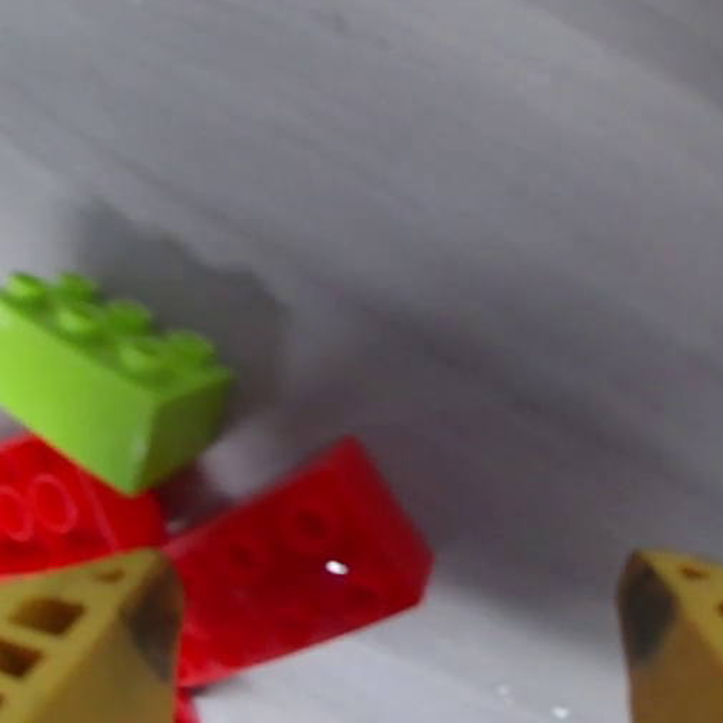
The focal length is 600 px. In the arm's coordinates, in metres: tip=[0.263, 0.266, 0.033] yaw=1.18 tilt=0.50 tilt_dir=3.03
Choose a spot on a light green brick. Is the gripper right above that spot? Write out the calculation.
Light green brick: at (99, 375)
Going straight down, the gripper lands at: (429, 559)
Gap right in the image: about -0.052 m
Gap up in the image: about 0.035 m
Image right, in the arm's axes = (cos(yaw), sin(yaw)) = (cos(1.18), sin(1.18)) = (0.381, 0.925)
Image up, in the arm's axes = (-sin(yaw), cos(yaw)) = (-0.925, 0.381)
Move = gap right * image right + gap up * image up = -0.052 * (0.381, 0.925) + 0.035 * (-0.925, 0.381) = (-0.052, -0.035) m
New position = tip + move = (0.263, 0.266) + (-0.052, -0.035) = (0.211, 0.231) m
Length of the move = sqrt((-0.052)^2 + (-0.035)^2) = 0.063 m
Lined up (within 0.02 m)? 0.063 >= 0.02, so no
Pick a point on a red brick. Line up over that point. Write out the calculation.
Red brick: at (292, 561)
Going straight down, the gripper lands at: (429, 559)
Gap right in the image: about -0.024 m
Gap up in the image: about 0.000 m
Image right, in the arm's axes = (cos(yaw), sin(yaw)) = (cos(1.18), sin(1.18)) = (0.381, 0.925)
Image up, in the arm's axes = (-sin(yaw), cos(yaw)) = (-0.925, 0.381)
Move = gap right * image right + gap up * image up = -0.024 * (0.381, 0.925) + 0.000 * (-0.925, 0.381) = (-0.009, -0.022) m
New position = tip + move = (0.263, 0.266) + (-0.009, -0.022) = (0.254, 0.244) m
Length of the move = sqrt((-0.009)^2 + (-0.022)^2) = 0.024 m
Lined up already (within 0.02 m)? 0.024 >= 0.02, so no
